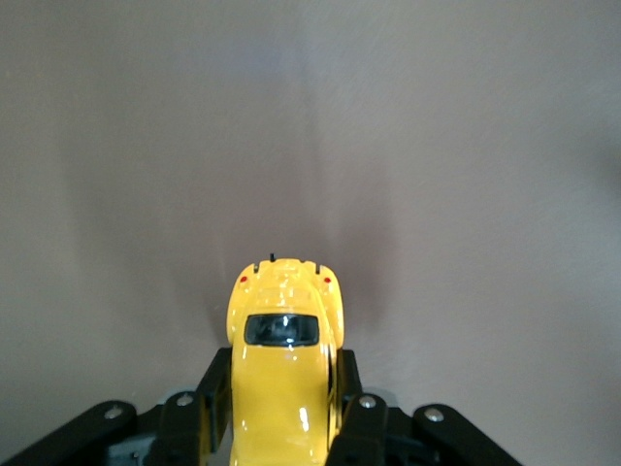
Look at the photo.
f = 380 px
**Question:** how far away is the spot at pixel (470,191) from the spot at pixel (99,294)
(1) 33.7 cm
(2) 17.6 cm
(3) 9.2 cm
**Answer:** 2

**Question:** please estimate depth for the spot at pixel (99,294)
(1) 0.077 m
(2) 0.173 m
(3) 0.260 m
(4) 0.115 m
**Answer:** 2

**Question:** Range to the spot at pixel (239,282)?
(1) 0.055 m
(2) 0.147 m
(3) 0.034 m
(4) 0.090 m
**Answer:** 2

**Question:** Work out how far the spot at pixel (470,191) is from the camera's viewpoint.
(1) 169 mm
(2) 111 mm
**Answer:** 1

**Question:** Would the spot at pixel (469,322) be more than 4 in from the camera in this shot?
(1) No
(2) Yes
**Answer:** 2

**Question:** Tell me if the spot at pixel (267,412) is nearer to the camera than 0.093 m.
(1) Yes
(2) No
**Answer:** 2

